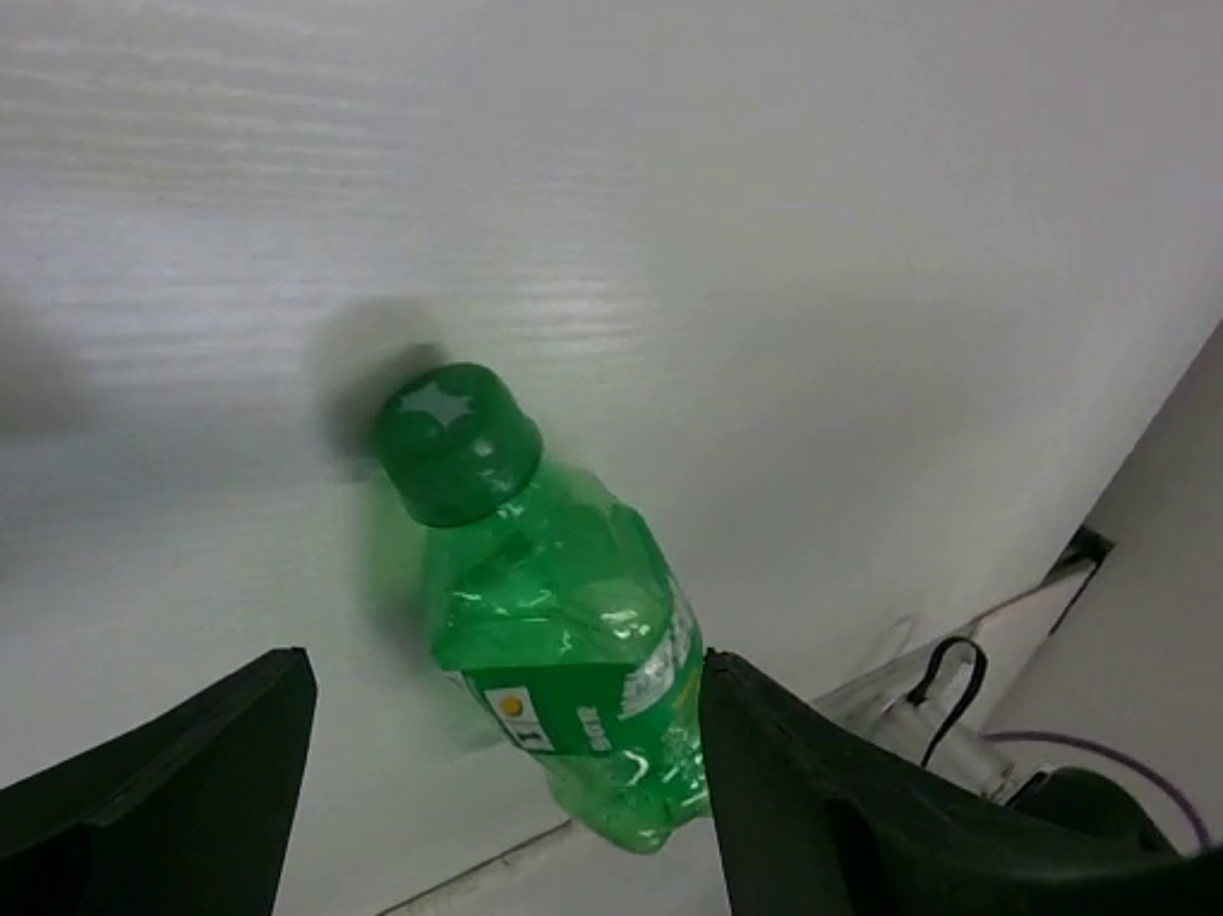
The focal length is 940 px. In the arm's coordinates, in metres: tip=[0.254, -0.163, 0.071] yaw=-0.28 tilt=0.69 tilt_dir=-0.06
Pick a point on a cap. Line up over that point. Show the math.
Cap: pixel (459, 447)
Spot straight below the gripper: (281, 460)
Offset right in the picture: about 0.027 m
Offset up in the picture: about 0.005 m
Picture right, in the arm's axes = (cos(yaw), sin(yaw)) = (cos(-0.28), sin(-0.28)) = (0.961, -0.276)
Picture up, in the arm's axes = (-sin(yaw), cos(yaw)) = (0.276, 0.961)
Move = offset right * picture right + offset up * picture up = 0.027 * (0.961, -0.276) + 0.005 * (0.276, 0.961) = (0.027, -0.003) m
New position = tip + move = (0.254, -0.163) + (0.027, -0.003) = (0.281, -0.166) m
Distance to move = sqrt(0.027^2 + (-0.003)^2) = 0.027 m
Lined up before moving (within 0.02 m)? 0.027 >= 0.02, so no
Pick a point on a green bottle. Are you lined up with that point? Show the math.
Green bottle: pixel (559, 615)
Spot straight below the gripper: (281, 460)
Offset right in the picture: about 0.041 m
Offset up in the picture: about -0.040 m
Picture right, in the arm's axes = (cos(yaw), sin(yaw)) = (cos(-0.28), sin(-0.28)) = (0.961, -0.276)
Picture up, in the arm's axes = (-sin(yaw), cos(yaw)) = (0.276, 0.961)
Move = offset right * picture right + offset up * picture up = 0.041 * (0.961, -0.276) + (-0.040) * (0.276, 0.961) = (0.028, -0.050) m
New position = tip + move = (0.254, -0.163) + (0.028, -0.050) = (0.282, -0.213) m
Distance to move = sqrt(0.028^2 + (-0.050)^2) = 0.057 m
Lined up (within 0.02 m)? 0.057 >= 0.02, so no
